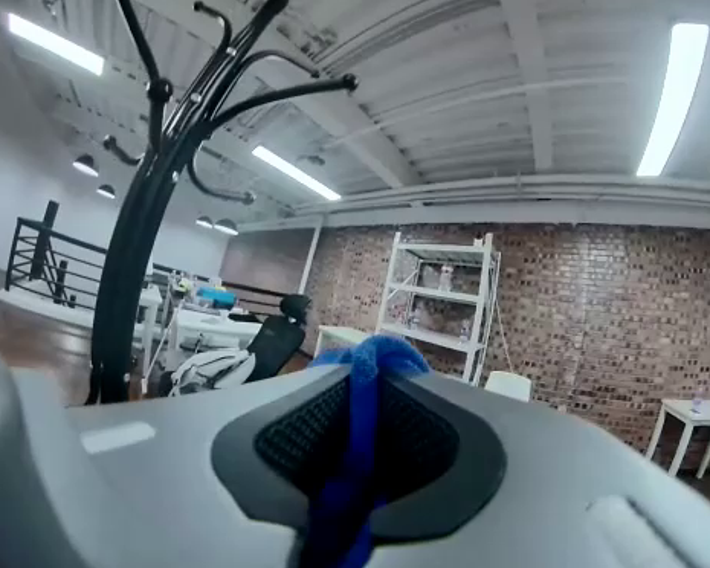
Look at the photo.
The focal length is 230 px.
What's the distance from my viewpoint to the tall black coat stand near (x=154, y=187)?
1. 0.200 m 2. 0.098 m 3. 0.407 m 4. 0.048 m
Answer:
1
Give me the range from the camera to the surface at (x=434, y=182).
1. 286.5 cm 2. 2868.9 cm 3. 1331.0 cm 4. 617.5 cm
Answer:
1
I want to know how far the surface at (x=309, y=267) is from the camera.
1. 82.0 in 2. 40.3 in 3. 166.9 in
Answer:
3
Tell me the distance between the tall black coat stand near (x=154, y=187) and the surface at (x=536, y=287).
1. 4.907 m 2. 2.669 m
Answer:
2
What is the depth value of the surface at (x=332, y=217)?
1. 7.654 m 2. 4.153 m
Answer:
2
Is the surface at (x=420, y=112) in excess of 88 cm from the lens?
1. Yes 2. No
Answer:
1
